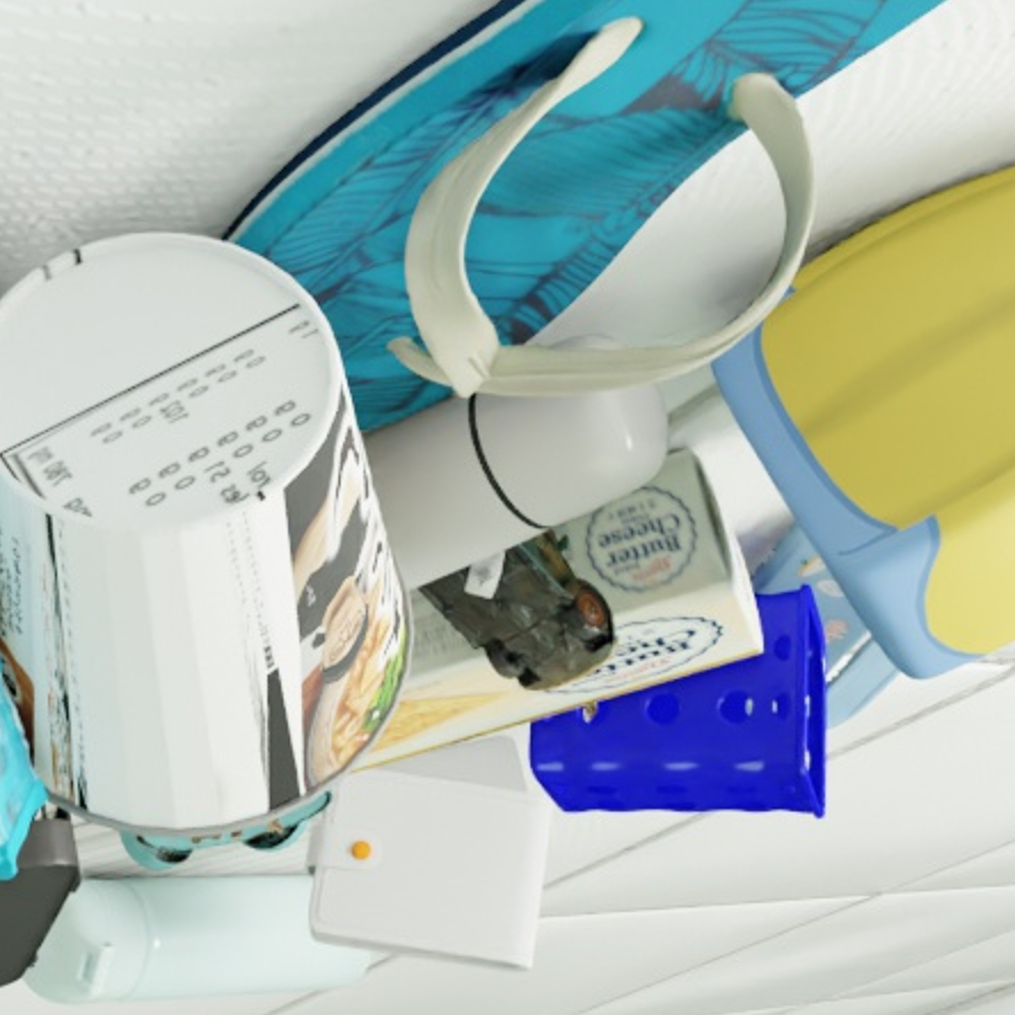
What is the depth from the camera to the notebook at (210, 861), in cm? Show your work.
Edges: (77, 850), (309, 848)
True span across the view ≈ 12.5 cm
Apparent span = sqrt((309 - 77)^2 + (850 - 848)^2) = 232 px
Focal length ≈ 2100 px
Depth = focal length * true span / apparent span = 2100 * 12.5 / 232 = 113.1 cm
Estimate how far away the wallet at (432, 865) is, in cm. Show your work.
Edges: (311, 849), (549, 849)
True span across the view ≈ 11.9 cm
Apparent span = 549 - 311 = 238 px
Depth = focal length * true span / apparent span = 2100 * 11.9 / 238 = 105.0 cm
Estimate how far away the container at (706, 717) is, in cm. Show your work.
Edges: (529, 728), (826, 726)
True span across the view ≈ 12.5 cm
Apparent span = sqrt((826 - 529)^2 + (728 - 726)^2) = 297 px
Depth = focal length * true span / apparent span = 2100 * 12.5 / 297 = 88.4 cm
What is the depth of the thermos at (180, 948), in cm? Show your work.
Edges: (26, 972), (380, 956)
True span across the view ≈ 19.3 cm
Apparent span = sqrt((380 - 26)^2 + (972 - 956)^2) = 354 px
Depth = focal length * true span / apparent span = 2100 * 19.3 / 354 = 114.5 cm
